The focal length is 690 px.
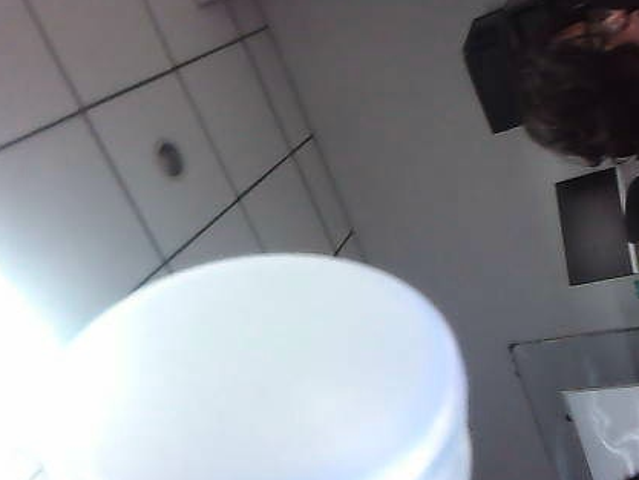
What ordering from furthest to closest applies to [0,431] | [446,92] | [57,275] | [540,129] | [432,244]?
[432,244] > [446,92] > [57,275] > [0,431] > [540,129]

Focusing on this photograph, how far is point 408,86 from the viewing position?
10.758 feet

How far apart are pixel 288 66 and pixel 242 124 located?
0.500m

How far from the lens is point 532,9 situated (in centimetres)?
285.5

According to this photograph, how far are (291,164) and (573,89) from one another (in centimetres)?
236.1

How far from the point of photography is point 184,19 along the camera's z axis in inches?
115.54

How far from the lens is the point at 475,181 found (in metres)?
3.319

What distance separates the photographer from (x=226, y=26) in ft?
10.374

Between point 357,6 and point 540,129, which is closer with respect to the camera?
point 540,129

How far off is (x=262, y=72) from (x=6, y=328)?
177.9 cm

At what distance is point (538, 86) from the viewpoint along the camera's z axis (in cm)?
116.2

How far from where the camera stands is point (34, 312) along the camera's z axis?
2.099m

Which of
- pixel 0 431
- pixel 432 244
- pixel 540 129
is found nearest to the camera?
pixel 540 129

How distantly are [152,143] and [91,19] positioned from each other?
46.2 cm

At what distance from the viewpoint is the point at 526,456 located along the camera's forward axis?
3783 millimetres

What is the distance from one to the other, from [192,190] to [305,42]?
1.054 metres

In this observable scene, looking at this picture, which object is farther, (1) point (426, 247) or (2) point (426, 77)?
(1) point (426, 247)

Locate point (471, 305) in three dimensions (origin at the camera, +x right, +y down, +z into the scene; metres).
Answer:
(0.790, 0.343, 3.576)

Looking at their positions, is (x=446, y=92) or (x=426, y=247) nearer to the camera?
(x=446, y=92)

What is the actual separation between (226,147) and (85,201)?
832 millimetres

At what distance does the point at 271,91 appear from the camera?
3.367 meters

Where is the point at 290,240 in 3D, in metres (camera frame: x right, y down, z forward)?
(-0.138, 0.000, 3.327)

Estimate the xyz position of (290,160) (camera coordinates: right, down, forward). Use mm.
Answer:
(-140, -387, 3421)
